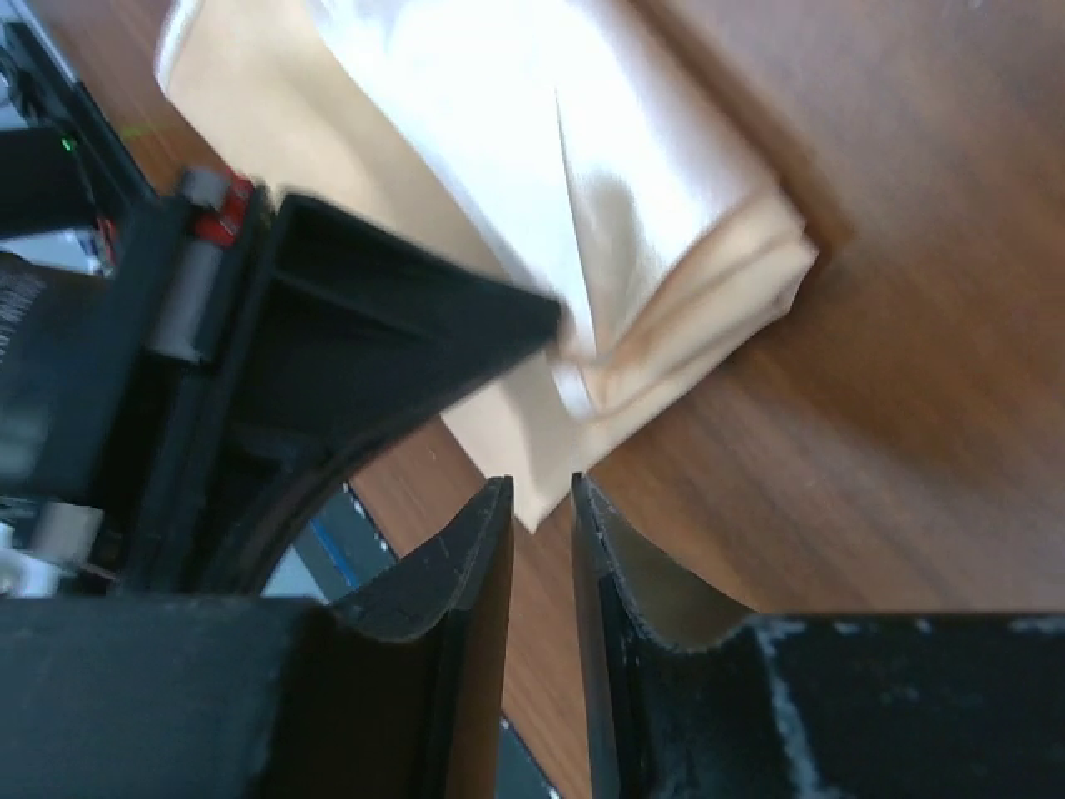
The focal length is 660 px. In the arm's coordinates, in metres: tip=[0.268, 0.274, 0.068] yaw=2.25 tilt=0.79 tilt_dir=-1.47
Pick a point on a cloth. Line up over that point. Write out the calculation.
Cloth: pixel (541, 120)
Spot straight below the gripper: (657, 410)
Offset right in the image ≈ -0.042 m
Offset up in the image ≈ 0.072 m
Image right, in the arm's axes = (cos(yaw), sin(yaw)) = (cos(2.25), sin(2.25)) = (-0.628, 0.778)
Image up, in the arm's axes = (-sin(yaw), cos(yaw)) = (-0.778, -0.628)
Move = offset right · image right + offset up · image up = -0.042 · (-0.628, 0.778) + 0.072 · (-0.778, -0.628) = (-0.030, -0.078) m
New position = tip + move = (0.268, 0.274) + (-0.030, -0.078) = (0.238, 0.196) m
Length of the move = √((-0.030)² + (-0.078)²) = 0.084 m
Already lined up (within 0.02 m)? 0.084 ≥ 0.02, so no
